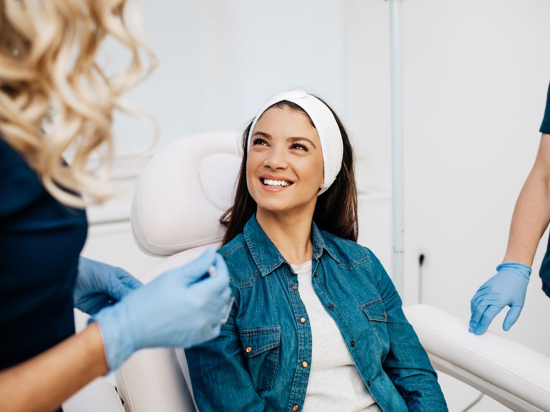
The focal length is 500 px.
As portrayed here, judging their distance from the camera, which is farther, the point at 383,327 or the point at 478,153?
the point at 478,153

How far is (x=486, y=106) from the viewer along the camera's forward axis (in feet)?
6.75

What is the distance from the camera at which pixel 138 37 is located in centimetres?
55

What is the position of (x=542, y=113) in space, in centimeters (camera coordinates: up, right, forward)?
(36, 104, 191)

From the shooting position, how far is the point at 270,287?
1083 mm

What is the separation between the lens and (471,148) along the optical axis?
7.00 feet

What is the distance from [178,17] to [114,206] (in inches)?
32.4

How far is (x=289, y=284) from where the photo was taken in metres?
1.10

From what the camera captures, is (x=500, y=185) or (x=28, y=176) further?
(x=500, y=185)

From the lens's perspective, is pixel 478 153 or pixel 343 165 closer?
pixel 343 165

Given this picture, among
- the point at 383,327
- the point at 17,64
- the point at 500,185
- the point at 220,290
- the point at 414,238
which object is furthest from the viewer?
the point at 414,238

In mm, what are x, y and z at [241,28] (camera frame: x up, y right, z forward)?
(788, -150, 2222)

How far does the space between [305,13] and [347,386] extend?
6.05ft

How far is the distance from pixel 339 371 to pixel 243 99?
1.51 metres

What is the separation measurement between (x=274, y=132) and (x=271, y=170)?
3.7 inches

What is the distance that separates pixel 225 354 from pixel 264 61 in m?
1.65

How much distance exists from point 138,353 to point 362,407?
1.55 ft

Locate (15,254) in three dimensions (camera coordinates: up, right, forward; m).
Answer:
(-0.05, -0.27, 0.53)

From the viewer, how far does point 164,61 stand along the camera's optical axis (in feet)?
6.89

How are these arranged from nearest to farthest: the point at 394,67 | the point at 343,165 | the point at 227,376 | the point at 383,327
1. the point at 227,376
2. the point at 383,327
3. the point at 343,165
4. the point at 394,67

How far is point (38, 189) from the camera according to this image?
0.54 metres

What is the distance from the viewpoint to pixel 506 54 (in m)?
1.96

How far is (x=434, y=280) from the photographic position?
2405 millimetres
